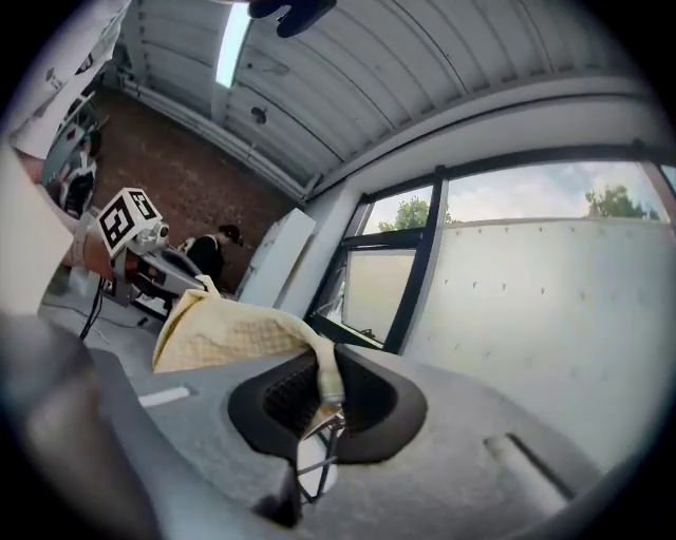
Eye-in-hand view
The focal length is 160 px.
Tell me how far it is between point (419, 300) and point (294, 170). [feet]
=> 7.9 ft
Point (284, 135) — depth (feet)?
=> 5.2 ft
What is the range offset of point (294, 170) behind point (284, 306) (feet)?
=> 2.8 ft
